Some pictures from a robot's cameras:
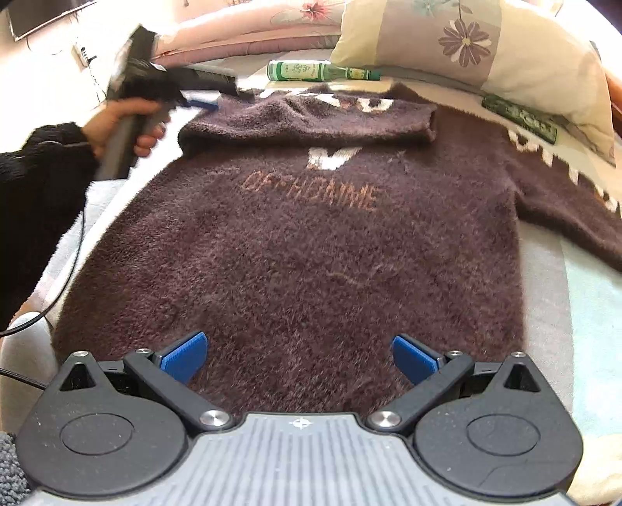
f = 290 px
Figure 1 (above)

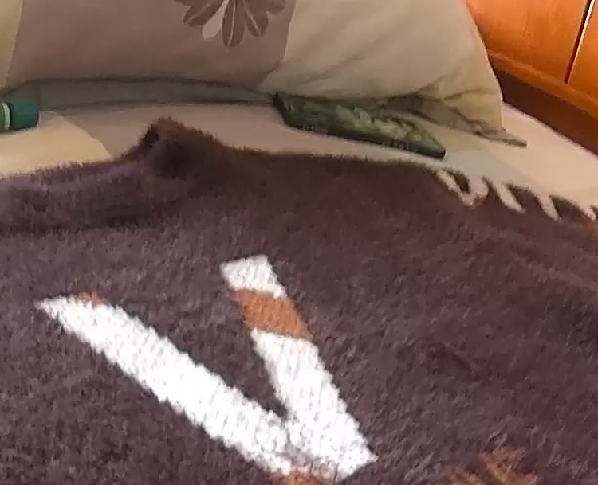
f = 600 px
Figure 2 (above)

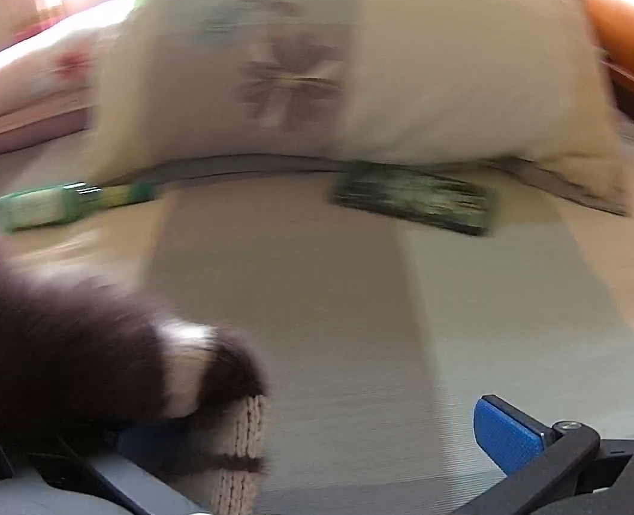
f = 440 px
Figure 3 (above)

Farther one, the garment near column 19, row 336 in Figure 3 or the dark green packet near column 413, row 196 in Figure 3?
the dark green packet
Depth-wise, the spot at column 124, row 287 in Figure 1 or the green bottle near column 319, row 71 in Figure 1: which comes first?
the spot at column 124, row 287 in Figure 1
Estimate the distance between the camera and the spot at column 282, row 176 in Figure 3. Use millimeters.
around 490 millimeters
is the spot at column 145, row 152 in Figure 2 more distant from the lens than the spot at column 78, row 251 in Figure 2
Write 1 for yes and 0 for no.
1
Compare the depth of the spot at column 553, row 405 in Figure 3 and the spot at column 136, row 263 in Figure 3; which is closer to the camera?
the spot at column 553, row 405 in Figure 3
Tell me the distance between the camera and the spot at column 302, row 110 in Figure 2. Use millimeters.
around 523 millimeters
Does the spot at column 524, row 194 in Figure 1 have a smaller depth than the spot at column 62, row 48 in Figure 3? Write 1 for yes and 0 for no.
1
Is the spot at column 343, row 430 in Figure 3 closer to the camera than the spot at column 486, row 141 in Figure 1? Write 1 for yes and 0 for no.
1
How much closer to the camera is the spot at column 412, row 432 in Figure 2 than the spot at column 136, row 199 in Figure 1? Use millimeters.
117 millimeters
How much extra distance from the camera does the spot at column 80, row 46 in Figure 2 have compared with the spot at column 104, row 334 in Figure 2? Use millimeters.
around 216 millimeters
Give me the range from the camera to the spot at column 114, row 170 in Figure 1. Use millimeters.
around 252 millimeters
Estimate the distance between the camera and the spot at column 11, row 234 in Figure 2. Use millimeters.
around 255 millimeters
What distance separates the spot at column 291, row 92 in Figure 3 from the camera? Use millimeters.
around 435 millimeters
